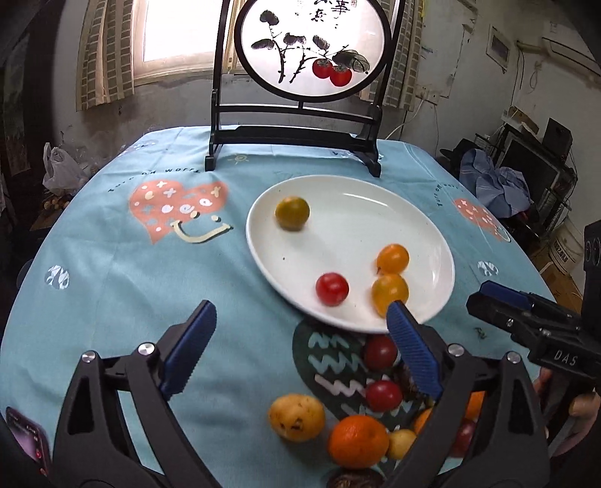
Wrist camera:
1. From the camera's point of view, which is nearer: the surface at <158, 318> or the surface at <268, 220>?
surface at <158, 318>
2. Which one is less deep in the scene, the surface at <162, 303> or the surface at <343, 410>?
surface at <343, 410>
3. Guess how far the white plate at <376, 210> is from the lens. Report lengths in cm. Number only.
34.0
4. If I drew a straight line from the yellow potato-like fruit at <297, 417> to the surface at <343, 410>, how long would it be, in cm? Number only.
5.2
